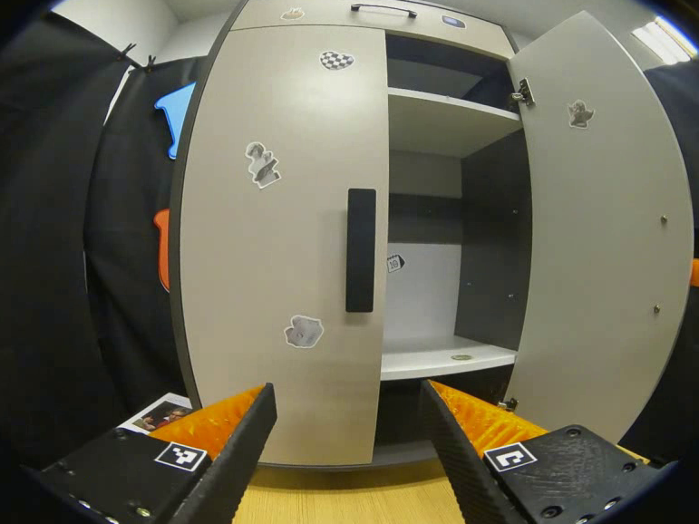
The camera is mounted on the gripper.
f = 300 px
From the viewpoint of this photo, the booklet at (160, 415) is 19 inches away.
From the viewpoint of this photo, the spot at (514, 189) is 16 inches away.
The depth of the spot at (604, 228) is 9 inches.
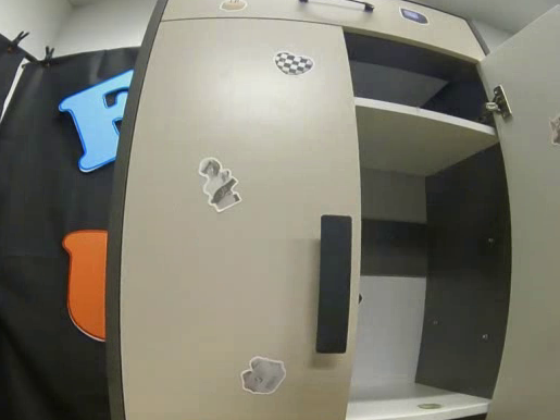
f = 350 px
From the viewpoint of this photo, the dark vertical handle at (334, 285) is 12 inches away.
From the viewpoint of this photo, the spot at (24, 415) is 21 inches away.
The depth of the spot at (531, 233) is 14 inches.
